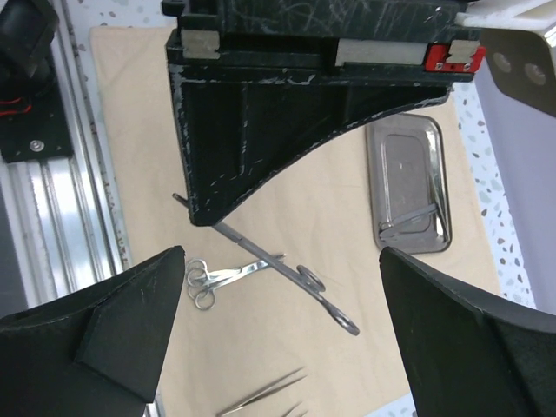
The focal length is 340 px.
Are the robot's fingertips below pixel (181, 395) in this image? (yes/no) no
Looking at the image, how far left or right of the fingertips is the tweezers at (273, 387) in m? left 0.015 m
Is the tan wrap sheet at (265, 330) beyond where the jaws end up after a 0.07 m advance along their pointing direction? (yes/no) yes
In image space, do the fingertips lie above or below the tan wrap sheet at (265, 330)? above
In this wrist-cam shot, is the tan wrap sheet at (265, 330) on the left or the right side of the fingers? left
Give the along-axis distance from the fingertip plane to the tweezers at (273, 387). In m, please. 0.033 m
